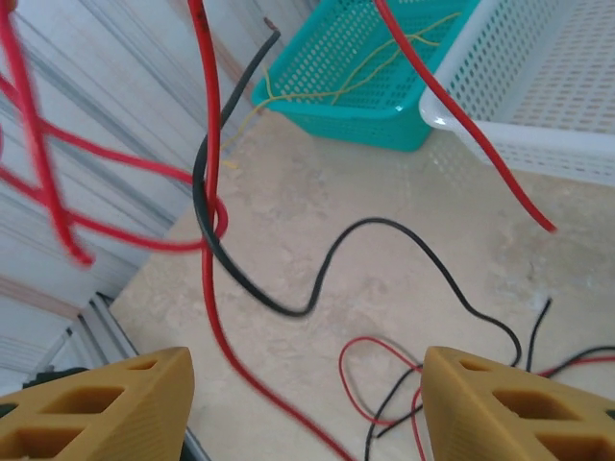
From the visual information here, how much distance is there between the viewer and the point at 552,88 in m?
0.416

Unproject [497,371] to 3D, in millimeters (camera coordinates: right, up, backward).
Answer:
(39, -29, -77)

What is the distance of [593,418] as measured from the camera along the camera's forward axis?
6.1 cm

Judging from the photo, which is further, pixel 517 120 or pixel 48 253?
pixel 48 253

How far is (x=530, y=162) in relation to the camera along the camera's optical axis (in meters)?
0.356

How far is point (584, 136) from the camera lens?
0.267m

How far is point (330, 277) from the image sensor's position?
444 mm

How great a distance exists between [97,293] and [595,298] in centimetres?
71.9

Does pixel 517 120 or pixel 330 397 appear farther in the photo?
pixel 517 120

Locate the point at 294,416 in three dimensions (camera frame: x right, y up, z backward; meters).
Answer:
(-0.011, -0.189, -0.378)

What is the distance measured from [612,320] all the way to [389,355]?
180 millimetres

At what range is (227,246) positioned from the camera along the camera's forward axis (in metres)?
0.562

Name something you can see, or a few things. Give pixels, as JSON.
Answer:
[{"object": "red cable", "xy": [40, 146]}, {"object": "black cable", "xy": [199, 192]}]

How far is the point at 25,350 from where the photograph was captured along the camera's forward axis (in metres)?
0.629

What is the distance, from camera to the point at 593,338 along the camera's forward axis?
29.2 centimetres

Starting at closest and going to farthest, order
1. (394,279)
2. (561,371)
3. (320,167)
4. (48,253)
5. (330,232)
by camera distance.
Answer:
(561,371) < (394,279) < (330,232) < (320,167) < (48,253)

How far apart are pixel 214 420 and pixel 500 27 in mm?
534

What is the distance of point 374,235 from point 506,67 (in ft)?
0.789
